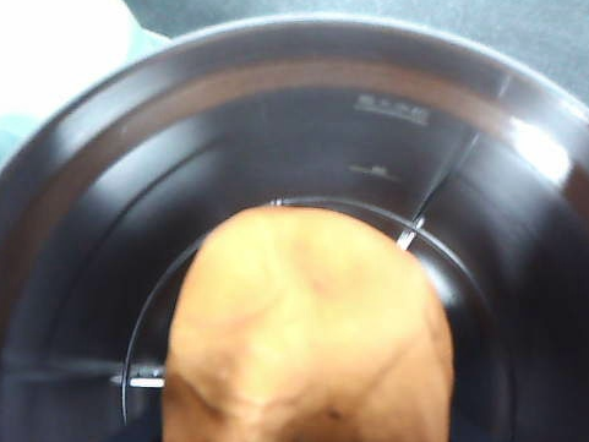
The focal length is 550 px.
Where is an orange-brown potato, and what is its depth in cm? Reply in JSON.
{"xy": [310, 380], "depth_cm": 7.6}
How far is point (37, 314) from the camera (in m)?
0.117
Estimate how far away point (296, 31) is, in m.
0.106
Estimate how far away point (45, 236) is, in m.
0.113
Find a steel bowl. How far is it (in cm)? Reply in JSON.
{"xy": [3, 219], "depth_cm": 10.7}
